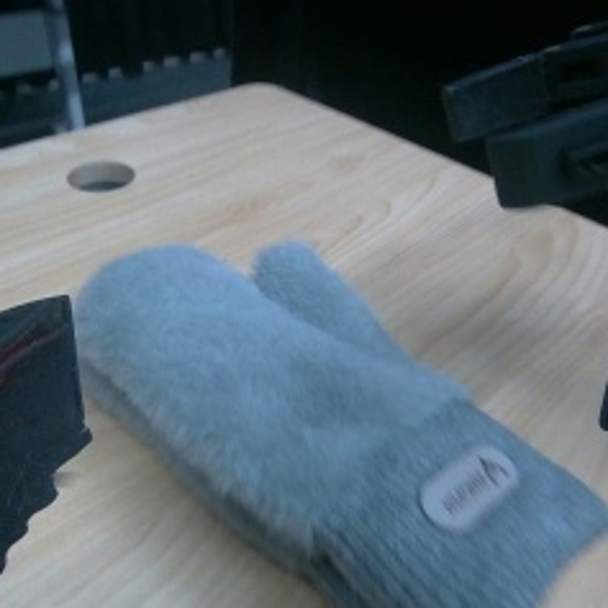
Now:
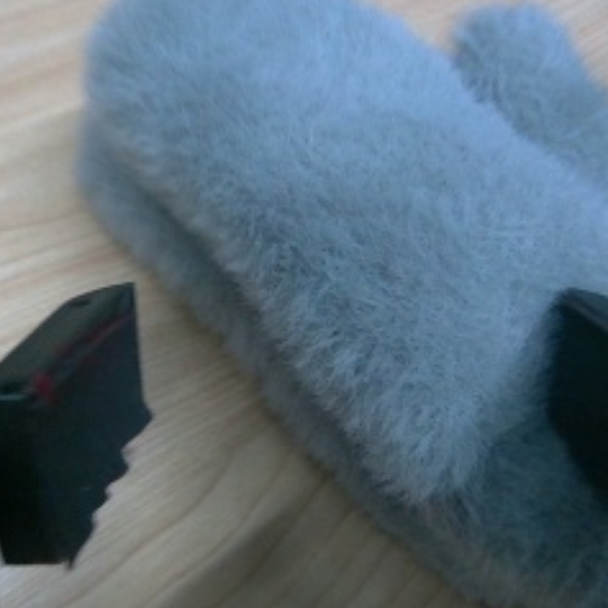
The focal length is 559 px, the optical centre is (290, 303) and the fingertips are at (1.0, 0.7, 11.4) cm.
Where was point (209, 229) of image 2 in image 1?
[123, 387]
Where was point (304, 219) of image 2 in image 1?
[157, 372]
